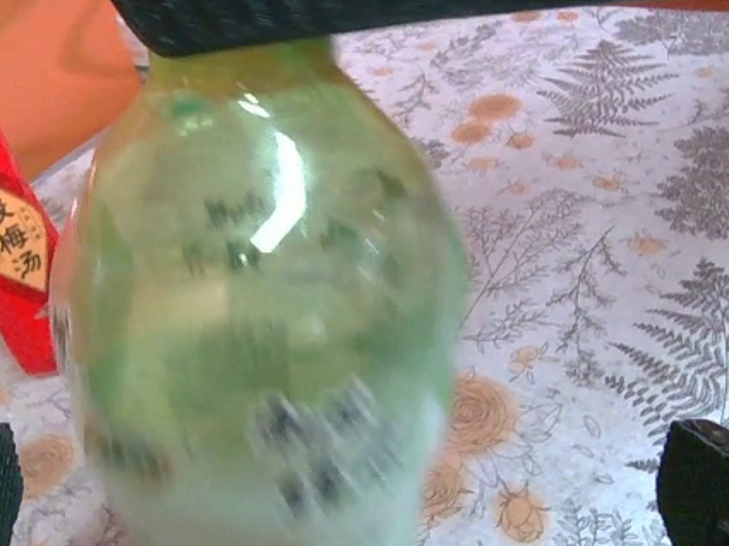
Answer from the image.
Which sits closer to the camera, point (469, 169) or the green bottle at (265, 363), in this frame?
the green bottle at (265, 363)
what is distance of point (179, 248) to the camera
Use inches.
3.1 inches
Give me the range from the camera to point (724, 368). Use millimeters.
321 millimeters
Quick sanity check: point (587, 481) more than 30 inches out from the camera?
no
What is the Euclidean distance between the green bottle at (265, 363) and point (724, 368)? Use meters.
0.301 meters
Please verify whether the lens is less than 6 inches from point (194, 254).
yes
